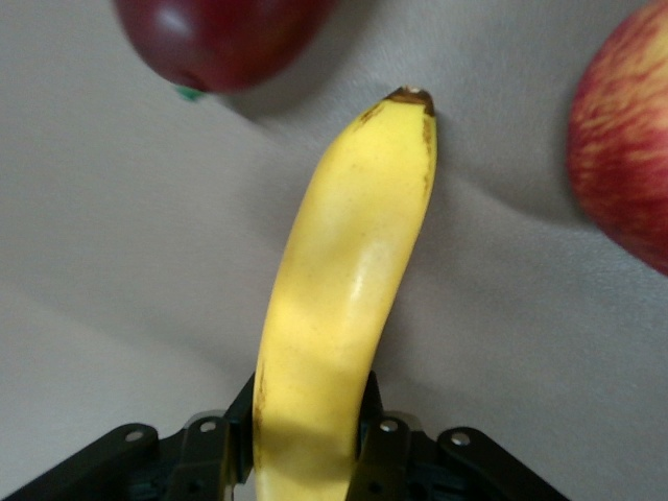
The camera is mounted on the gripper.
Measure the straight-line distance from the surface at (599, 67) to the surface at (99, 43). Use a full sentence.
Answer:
Going straight from the surface at (599, 67) to the surface at (99, 43) covers 16.6 centimetres.
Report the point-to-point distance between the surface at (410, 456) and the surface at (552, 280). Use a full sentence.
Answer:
The estimated distance from the surface at (552, 280) to the surface at (410, 456) is 8.0 centimetres.
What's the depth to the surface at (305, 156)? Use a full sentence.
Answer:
The photo places the surface at (305, 156) at a depth of 14.7 centimetres.
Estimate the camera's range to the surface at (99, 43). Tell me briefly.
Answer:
The surface at (99, 43) sits 15.0 centimetres from the camera.
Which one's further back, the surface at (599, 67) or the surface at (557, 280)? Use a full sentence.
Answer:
Of the surface at (599, 67) and the surface at (557, 280), the one sitting further away is the surface at (557, 280).
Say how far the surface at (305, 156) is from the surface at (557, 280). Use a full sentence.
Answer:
distance from the surface at (305, 156) to the surface at (557, 280) is roughly 10.0 centimetres
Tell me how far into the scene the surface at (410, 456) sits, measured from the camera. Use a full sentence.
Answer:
In this image, the depth of the surface at (410, 456) is roughly 10.5 centimetres.
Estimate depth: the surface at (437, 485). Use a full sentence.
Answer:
From where the picture was taken, the surface at (437, 485) is about 10.6 centimetres away.
